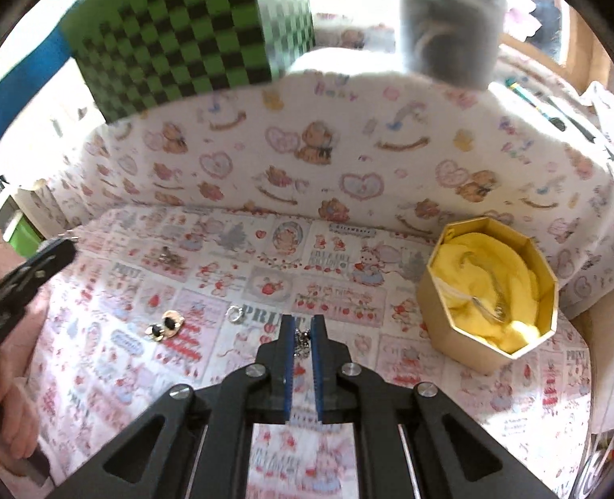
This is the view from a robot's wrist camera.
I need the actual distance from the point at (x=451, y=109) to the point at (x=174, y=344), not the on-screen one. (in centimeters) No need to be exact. approx 26 cm
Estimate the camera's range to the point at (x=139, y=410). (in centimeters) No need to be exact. The camera is 13 cm from the point at (x=139, y=410).
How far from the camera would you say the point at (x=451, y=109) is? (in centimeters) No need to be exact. The point at (x=451, y=109) sits about 11 cm away.
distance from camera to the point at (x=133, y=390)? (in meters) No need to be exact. The camera is 0.14 m from the point at (x=133, y=390).
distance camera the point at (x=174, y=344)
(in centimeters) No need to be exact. The camera is 17 cm from the point at (x=174, y=344).
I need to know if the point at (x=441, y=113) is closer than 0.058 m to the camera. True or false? false
